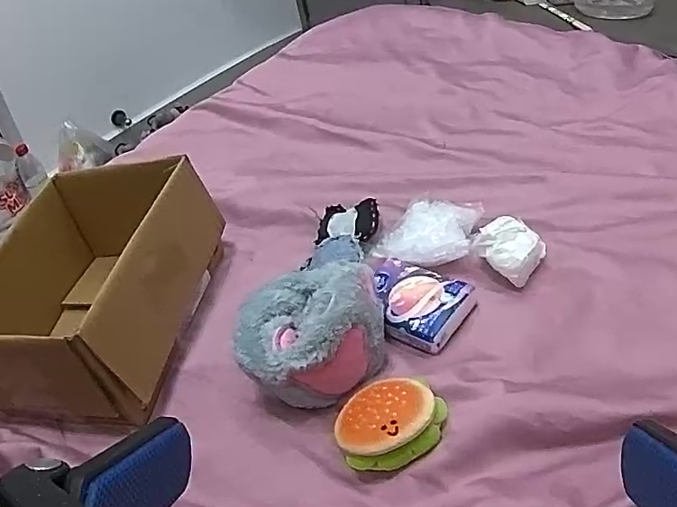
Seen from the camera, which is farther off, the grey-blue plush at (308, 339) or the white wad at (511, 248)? the white wad
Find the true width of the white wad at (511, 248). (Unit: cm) Close to 4.5 cm.
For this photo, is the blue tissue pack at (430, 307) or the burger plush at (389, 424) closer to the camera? The burger plush.
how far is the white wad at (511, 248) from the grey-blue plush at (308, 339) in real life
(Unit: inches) That's roughly 6.1 in.
